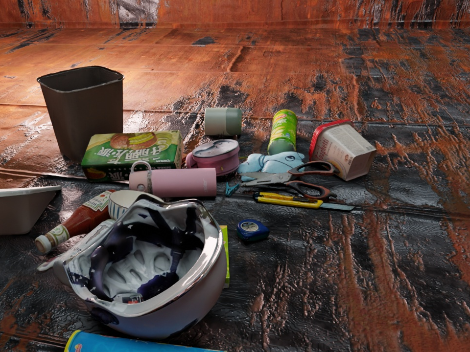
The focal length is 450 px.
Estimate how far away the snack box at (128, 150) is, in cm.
111.4
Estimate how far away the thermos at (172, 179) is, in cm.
102.8
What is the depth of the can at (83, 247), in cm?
82.9
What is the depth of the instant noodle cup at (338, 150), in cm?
109.1
